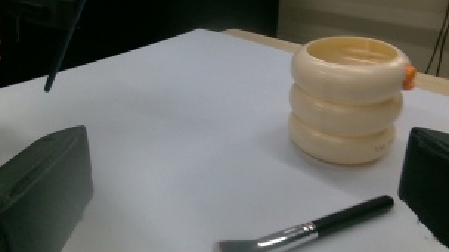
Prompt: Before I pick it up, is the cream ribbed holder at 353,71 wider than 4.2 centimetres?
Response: Yes

